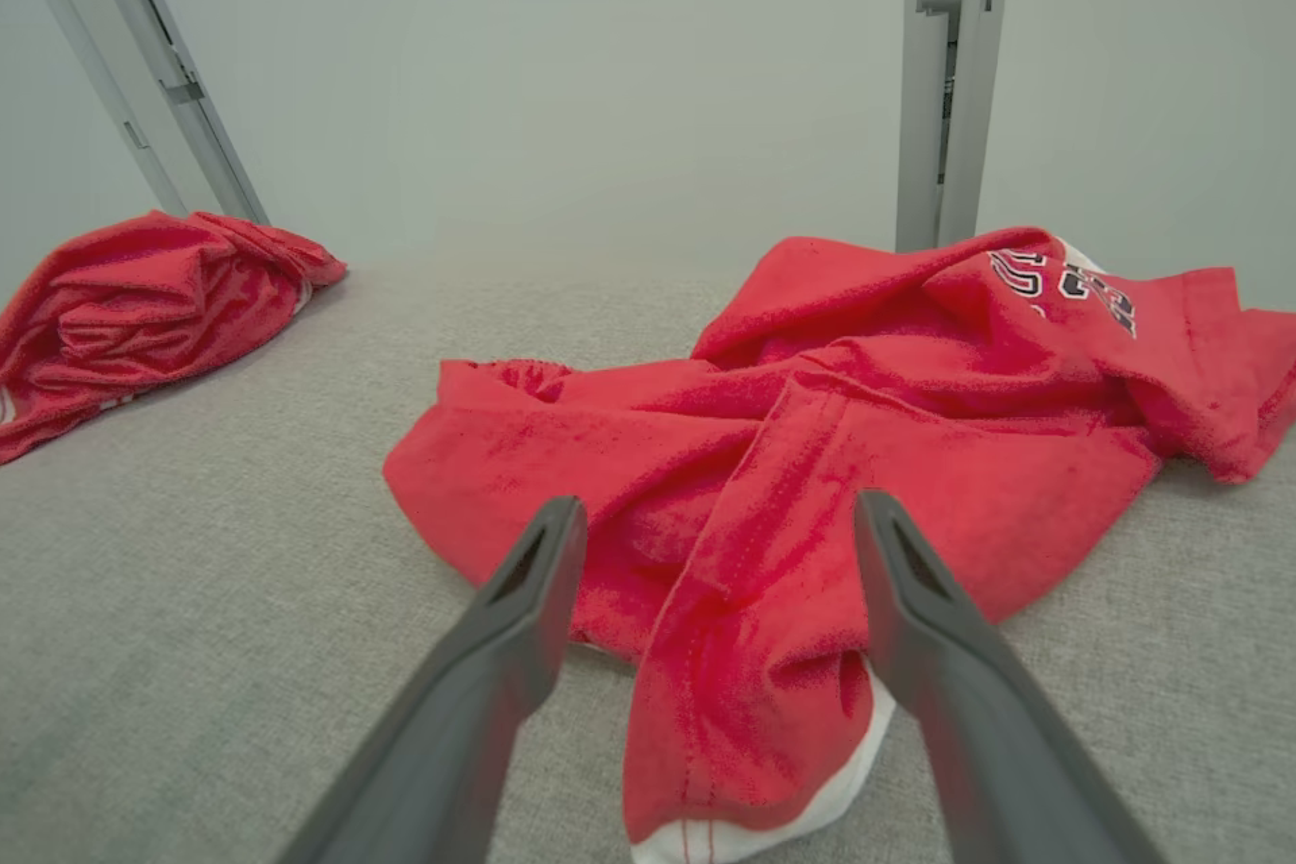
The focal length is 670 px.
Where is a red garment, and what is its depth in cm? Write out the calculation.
Position in the image: (158, 296)
Edge pixels: (97, 231), (165, 382)
Span in the image = sqrt((165 - 97)^2 + (382 - 231)^2) = 166 px
Physical span ≈ 8.9 cm
Distance = focal length * physical span / span in the image = 670 * 8.9 / 166 = 35.9 cm
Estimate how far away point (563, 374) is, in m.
0.25
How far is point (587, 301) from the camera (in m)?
0.40
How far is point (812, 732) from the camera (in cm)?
12.9
